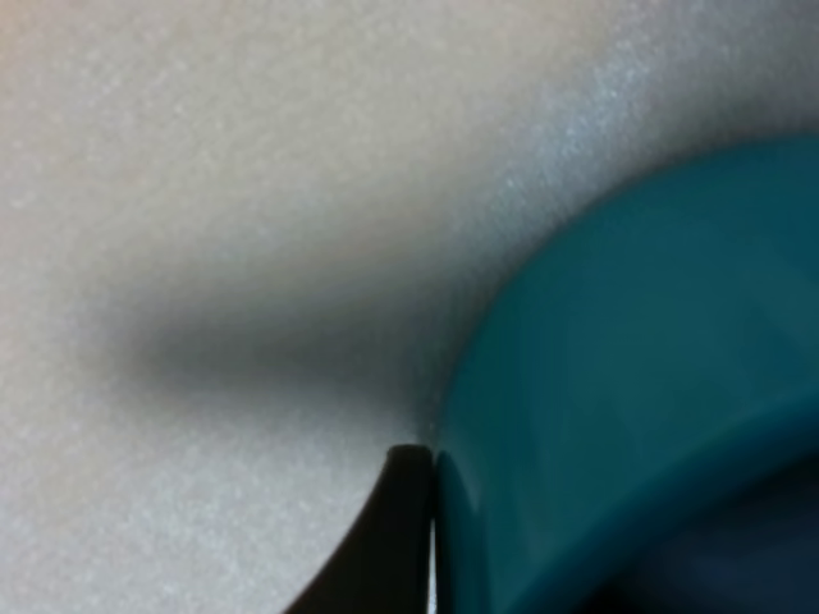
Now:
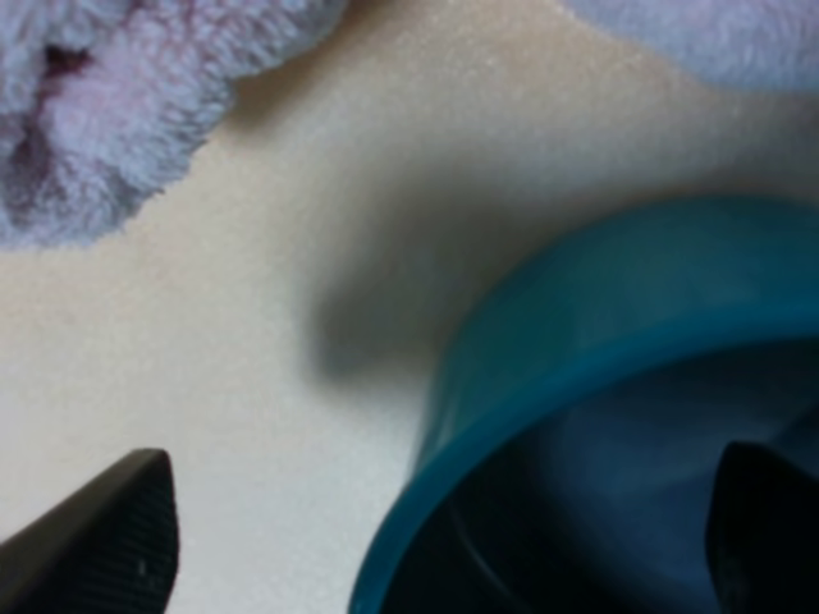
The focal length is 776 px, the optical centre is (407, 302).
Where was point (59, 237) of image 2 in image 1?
out of view
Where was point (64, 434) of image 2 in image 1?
out of view
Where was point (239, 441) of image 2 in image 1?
out of view
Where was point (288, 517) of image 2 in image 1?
out of view
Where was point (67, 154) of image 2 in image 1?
out of view
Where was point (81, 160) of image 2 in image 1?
out of view
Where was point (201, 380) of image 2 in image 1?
out of view
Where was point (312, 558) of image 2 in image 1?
out of view
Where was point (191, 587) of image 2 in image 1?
out of view
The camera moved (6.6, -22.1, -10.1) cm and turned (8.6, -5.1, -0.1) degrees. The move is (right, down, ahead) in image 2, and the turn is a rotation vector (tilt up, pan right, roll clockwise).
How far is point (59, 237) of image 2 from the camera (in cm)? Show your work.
Match in image 1: out of view, so can't triangulate
Estimated depth ≈ 9.7 cm
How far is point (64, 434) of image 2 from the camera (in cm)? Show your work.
Match in image 1: out of view, so can't triangulate
Estimated depth ≈ 15.9 cm
